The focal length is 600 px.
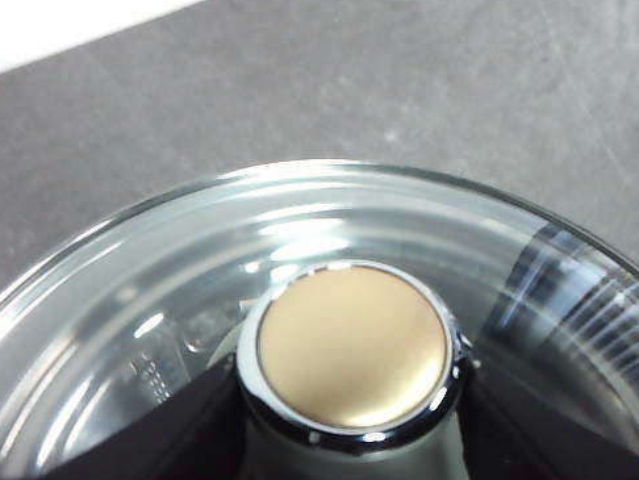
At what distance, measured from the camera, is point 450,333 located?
11.0 cm

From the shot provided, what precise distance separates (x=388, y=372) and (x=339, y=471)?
1.9 cm

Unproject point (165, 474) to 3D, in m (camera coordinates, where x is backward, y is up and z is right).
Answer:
(-0.084, -0.032, -0.021)

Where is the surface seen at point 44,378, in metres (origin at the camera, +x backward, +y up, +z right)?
(-0.177, -0.040, -0.079)

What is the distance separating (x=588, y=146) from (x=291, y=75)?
0.268 meters

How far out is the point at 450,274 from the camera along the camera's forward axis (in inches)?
7.89

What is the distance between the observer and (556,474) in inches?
3.08

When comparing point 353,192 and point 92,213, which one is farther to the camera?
point 92,213

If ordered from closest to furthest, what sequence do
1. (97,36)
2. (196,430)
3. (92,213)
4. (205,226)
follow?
(196,430)
(205,226)
(92,213)
(97,36)

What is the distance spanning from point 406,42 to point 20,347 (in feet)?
1.641

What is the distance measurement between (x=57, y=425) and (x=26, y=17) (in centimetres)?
49.4

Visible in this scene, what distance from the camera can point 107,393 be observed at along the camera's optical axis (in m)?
0.182

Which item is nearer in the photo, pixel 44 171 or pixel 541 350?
pixel 541 350

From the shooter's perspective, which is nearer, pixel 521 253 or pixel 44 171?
pixel 521 253

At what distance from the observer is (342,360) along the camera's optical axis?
0.353 feet

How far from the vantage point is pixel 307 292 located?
0.118 meters

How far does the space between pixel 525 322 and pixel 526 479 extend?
10.7cm

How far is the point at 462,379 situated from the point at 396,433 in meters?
0.021

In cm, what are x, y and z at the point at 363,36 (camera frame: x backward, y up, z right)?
(-59.7, 20.4, 4.4)

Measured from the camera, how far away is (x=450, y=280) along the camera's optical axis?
200mm

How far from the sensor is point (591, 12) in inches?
24.37

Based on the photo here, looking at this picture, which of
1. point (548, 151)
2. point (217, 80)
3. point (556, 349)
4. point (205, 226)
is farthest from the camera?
point (217, 80)

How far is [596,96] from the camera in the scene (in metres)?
0.527
